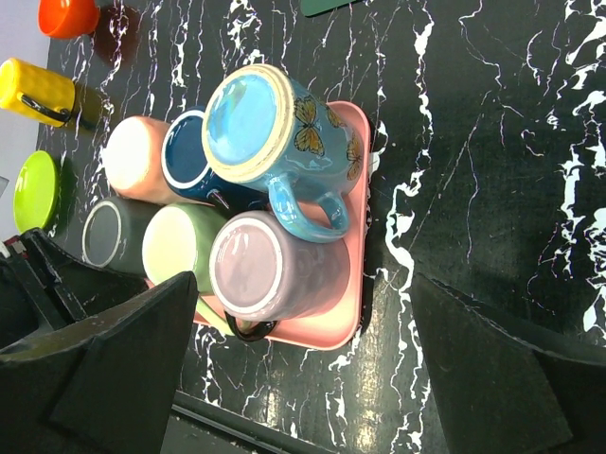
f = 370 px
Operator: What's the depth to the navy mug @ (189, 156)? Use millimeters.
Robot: 323mm
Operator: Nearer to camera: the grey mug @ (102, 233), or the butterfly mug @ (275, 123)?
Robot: the butterfly mug
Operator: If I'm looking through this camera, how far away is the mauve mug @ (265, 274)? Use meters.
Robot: 0.263m
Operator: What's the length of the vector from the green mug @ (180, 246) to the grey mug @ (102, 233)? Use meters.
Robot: 0.122m
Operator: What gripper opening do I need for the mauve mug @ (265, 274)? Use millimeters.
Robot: 70mm
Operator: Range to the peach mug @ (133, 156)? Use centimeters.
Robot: 35.6cm
